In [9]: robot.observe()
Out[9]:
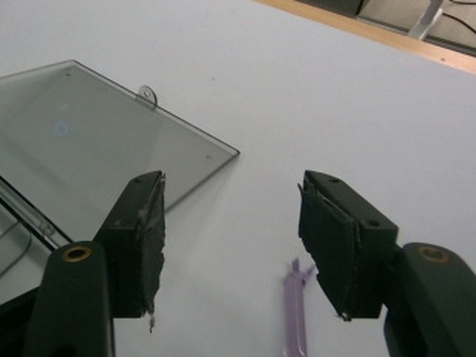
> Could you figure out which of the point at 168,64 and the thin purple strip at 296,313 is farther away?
The point at 168,64.
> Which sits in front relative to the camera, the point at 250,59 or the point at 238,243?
The point at 238,243.
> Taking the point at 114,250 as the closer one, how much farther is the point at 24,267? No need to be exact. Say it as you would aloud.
One hundred four millimetres.
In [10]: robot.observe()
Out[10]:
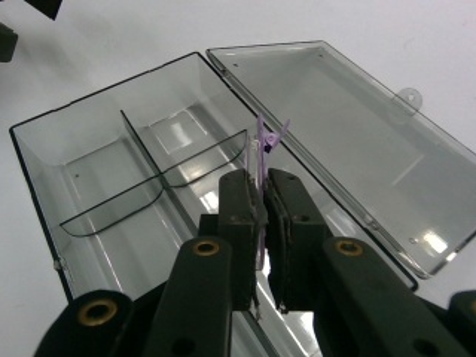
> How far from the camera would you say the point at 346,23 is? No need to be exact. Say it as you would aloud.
Three hundred four millimetres.
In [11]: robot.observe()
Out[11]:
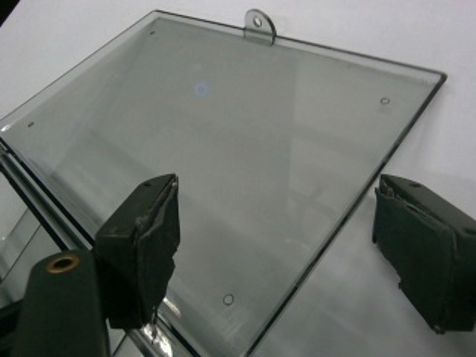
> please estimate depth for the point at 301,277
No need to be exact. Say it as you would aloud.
One hundred sixteen millimetres.
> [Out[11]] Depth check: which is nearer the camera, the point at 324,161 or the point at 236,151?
The point at 324,161.
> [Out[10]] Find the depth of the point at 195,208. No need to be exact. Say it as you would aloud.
One hundred ninety-six millimetres.
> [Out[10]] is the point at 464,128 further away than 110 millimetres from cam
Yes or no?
Yes.
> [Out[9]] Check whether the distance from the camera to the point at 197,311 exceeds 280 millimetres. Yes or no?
No.
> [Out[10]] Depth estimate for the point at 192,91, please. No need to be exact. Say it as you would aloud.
Two hundred thirty-two millimetres.
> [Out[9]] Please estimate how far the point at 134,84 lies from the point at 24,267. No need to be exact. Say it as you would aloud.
One hundred sixty-five millimetres.
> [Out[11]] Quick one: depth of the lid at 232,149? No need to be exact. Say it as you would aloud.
One hundred fifty millimetres.
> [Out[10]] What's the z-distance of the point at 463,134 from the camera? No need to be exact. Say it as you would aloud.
Two hundred thirty-two millimetres.
